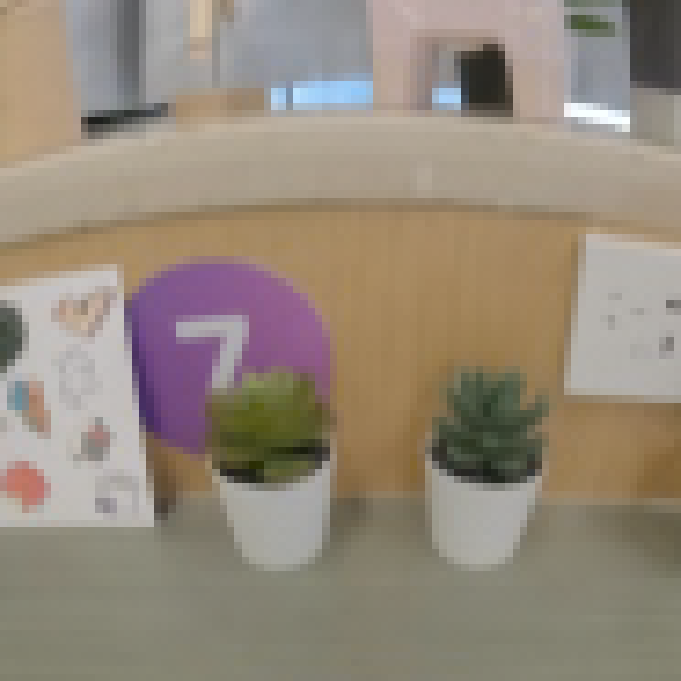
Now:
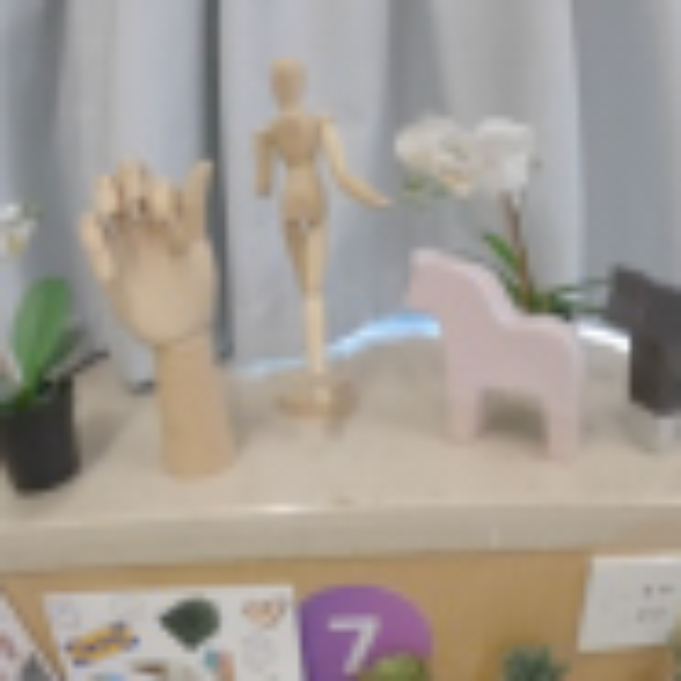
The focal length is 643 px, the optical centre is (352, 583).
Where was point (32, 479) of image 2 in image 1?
out of view
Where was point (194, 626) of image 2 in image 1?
out of view
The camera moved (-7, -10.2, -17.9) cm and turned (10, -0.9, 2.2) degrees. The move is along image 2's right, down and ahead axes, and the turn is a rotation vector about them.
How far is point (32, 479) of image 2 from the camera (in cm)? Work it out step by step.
Match in image 1: out of view, so can't triangulate
Estimated depth ≈ 48.4 cm
